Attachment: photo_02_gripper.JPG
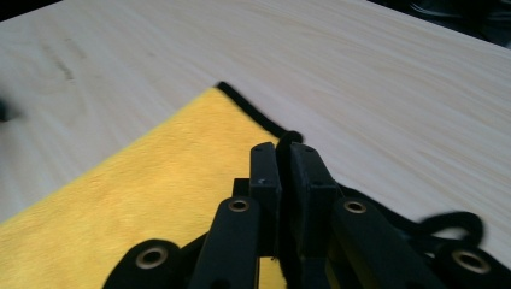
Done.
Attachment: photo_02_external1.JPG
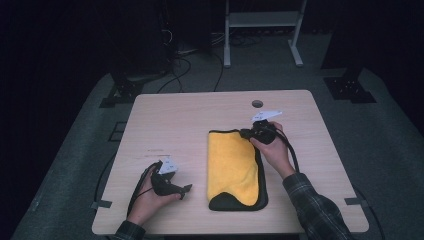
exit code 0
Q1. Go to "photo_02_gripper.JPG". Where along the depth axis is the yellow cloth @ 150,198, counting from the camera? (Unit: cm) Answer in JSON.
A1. {"estimate_cm": 17.9}

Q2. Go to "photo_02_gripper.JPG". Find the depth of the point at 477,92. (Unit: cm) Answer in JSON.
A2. {"estimate_cm": 22.0}

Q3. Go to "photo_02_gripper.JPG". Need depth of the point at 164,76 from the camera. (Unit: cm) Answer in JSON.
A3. {"estimate_cm": 26.1}

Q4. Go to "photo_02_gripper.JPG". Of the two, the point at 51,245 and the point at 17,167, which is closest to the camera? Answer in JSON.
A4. {"estimate": "point at 51,245"}

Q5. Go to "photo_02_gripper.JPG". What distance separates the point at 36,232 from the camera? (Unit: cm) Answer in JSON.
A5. {"estimate_cm": 16.2}

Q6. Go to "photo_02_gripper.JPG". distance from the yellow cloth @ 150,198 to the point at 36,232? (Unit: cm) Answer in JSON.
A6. {"estimate_cm": 6.9}

